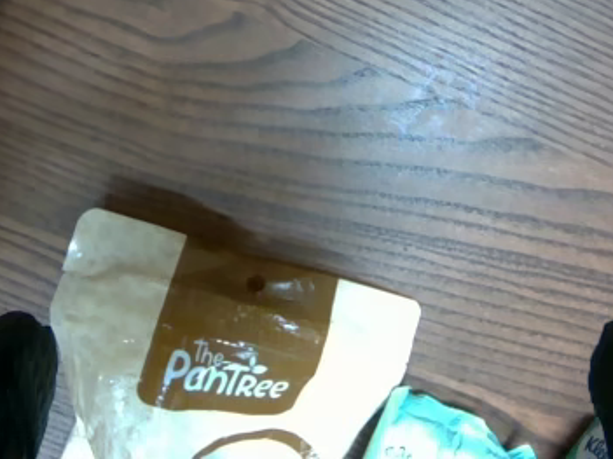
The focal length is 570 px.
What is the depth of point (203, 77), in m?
0.248
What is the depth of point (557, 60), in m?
0.257
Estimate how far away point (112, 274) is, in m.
0.227
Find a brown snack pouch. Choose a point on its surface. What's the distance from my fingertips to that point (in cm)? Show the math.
Where the fingertips would meet: pixel (311, 346), depth ≈ 9.5 cm
Brown snack pouch: pixel (234, 351), depth ≈ 22.7 cm
Forward = object depth − fingertip depth = 22.7 − 9.5 = 13.2 cm
Right of the fingertips ≈ -3.2 cm
Down from the fingertips ≈ 4.9 cm
Distance = √(forward² + right² + down²) = √(13.2² + (-3.2)² + 4.9²) = 14.4 cm
